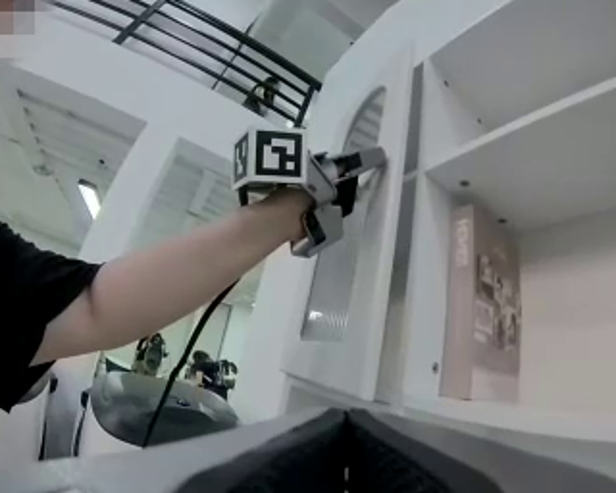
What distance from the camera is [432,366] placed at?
329 millimetres

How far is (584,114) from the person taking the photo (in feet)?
0.738

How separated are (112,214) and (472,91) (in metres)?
1.716

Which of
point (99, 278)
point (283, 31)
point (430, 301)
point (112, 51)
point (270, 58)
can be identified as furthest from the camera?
point (283, 31)

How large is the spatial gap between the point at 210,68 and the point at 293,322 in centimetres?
245.8

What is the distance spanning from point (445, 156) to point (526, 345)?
0.338 m

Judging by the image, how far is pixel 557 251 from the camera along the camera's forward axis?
38.9 cm

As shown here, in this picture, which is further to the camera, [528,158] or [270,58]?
[270,58]

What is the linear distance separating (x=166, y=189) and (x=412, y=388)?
2.988m

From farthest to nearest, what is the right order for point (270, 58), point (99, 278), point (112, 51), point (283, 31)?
1. point (283, 31)
2. point (270, 58)
3. point (112, 51)
4. point (99, 278)

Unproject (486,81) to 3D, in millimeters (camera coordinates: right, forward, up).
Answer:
(380, 521, 372)

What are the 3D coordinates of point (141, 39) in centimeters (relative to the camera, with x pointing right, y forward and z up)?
(-135.2, 191.8, 163.4)

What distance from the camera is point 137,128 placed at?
5.671ft

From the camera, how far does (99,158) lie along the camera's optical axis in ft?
8.678

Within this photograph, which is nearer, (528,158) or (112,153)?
(528,158)

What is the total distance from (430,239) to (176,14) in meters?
2.993

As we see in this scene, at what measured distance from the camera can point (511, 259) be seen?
1.411 feet

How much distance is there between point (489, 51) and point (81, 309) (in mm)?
795

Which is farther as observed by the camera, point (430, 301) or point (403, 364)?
point (430, 301)

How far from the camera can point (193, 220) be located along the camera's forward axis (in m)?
3.238

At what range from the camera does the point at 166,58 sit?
202.8 cm

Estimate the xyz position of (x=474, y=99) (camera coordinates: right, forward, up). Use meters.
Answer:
(0.374, 0.565, 0.348)

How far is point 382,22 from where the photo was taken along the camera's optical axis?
73.55 inches
